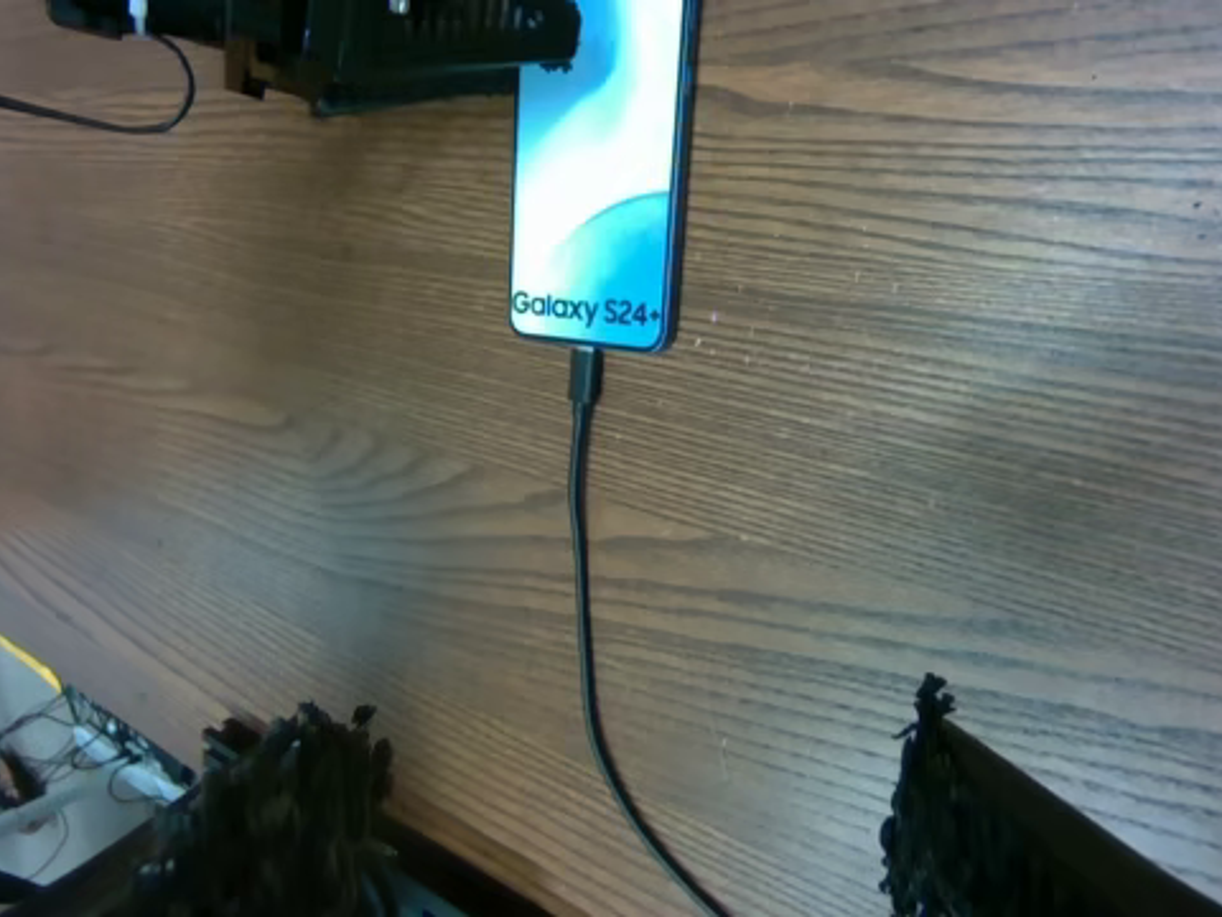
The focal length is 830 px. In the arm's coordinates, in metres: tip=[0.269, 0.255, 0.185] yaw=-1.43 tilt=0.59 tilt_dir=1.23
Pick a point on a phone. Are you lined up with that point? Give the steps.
Phone: pixel (604, 113)
Where the gripper would land: (960, 476)
Error right in the image ≈ -0.128 m
Error up in the image ≈ 0.121 m
Image right, in the arm's axes = (cos(yaw), sin(yaw)) = (cos(-1.43), sin(-1.43)) = (0.140, -0.990)
Image up, in the arm's axes = (-sin(yaw), cos(yaw)) = (0.990, 0.140)
Move = error right × image right + error up × image up = -0.128 × (0.140, -0.990) + 0.121 × (0.990, 0.140) = (0.102, 0.144) m
New position = tip + move = (0.269, 0.255) + (0.102, 0.144) = (0.371, 0.399) m
Distance to move = √(0.102² + 0.144²) = 0.176 m
Lined up (within 0.02 m)? 0.176 ≥ 0.02, so no
